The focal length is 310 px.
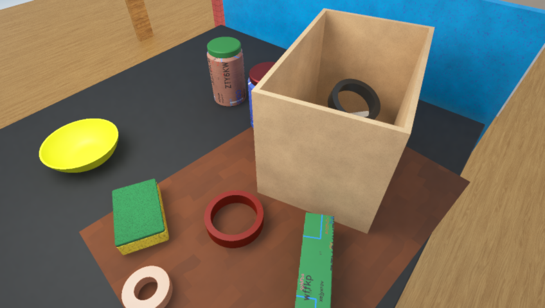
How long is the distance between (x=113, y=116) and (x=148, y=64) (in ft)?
0.76

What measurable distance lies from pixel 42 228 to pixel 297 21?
77.4 cm

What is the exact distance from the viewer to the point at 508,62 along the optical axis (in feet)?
2.04

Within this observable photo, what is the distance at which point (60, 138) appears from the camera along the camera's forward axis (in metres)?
0.62

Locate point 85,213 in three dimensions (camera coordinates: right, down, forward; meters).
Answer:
(-0.321, 0.102, 0.532)

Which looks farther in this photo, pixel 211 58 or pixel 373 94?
pixel 211 58

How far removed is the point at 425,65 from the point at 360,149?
17.4 cm

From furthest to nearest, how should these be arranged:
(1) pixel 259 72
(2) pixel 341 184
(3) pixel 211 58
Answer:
(3) pixel 211 58
(1) pixel 259 72
(2) pixel 341 184

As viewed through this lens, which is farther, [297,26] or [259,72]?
[297,26]

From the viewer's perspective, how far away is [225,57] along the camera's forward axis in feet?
2.11

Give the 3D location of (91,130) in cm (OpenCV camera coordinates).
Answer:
(-37.8, -4.9, 64.6)

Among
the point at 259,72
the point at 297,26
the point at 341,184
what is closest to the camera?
the point at 341,184

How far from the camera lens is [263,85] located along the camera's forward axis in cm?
41.6

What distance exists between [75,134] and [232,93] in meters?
0.34

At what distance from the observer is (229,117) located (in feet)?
2.33

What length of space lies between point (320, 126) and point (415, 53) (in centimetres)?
30.6

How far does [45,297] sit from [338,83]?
58.1 centimetres

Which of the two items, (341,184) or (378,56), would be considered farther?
(378,56)

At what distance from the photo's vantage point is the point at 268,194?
550mm

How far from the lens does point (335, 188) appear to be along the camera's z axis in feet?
1.51

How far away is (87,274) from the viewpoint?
45.8cm

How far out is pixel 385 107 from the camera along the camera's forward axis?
2.192 feet

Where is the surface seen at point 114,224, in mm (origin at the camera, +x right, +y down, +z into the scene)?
(-244, 110, 479)
